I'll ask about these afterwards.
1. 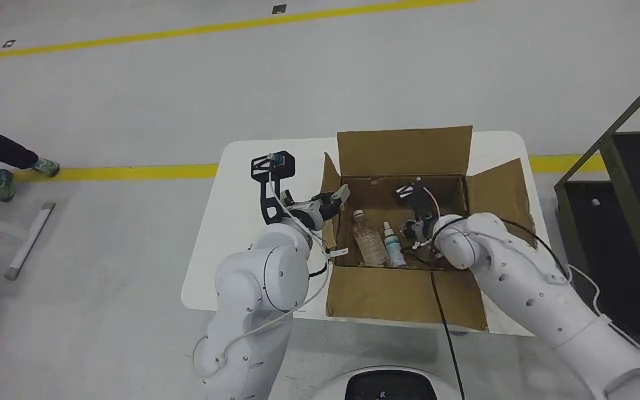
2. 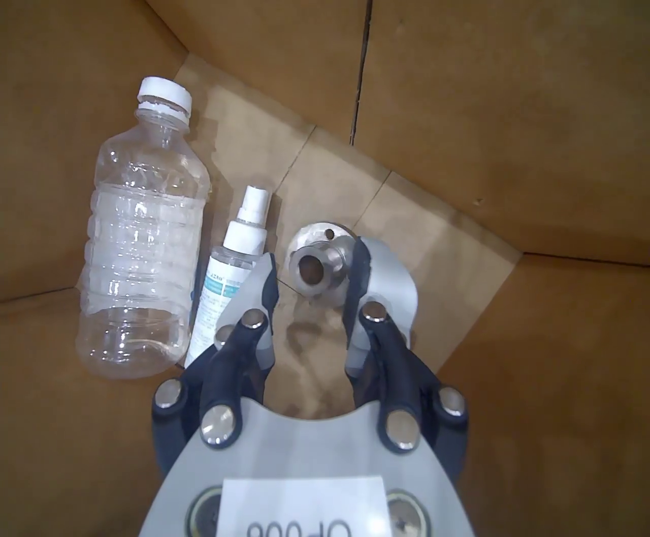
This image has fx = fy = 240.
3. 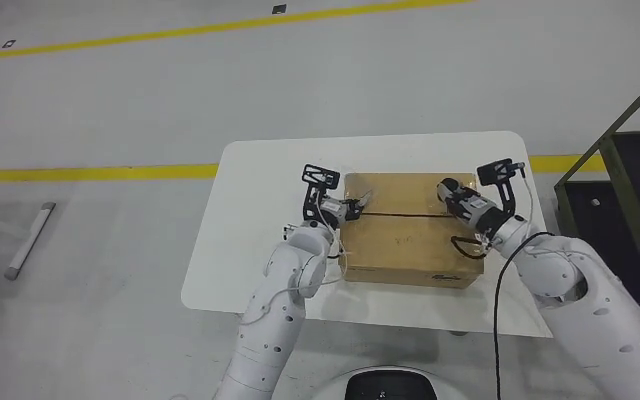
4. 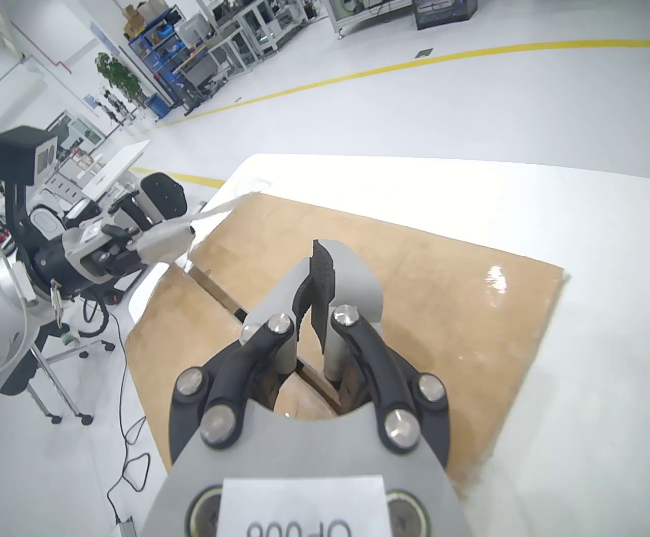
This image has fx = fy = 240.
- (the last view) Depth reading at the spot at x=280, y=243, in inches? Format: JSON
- {"estimate_in": 8.8}
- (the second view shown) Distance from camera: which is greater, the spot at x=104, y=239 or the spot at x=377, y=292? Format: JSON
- {"estimate": "spot at x=104, y=239"}
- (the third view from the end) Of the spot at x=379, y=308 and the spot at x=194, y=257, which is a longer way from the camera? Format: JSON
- {"estimate": "spot at x=194, y=257"}
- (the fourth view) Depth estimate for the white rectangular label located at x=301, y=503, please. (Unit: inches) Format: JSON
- {"estimate_in": 1.7}
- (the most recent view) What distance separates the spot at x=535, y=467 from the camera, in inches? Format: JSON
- {"estimate_in": 7.2}
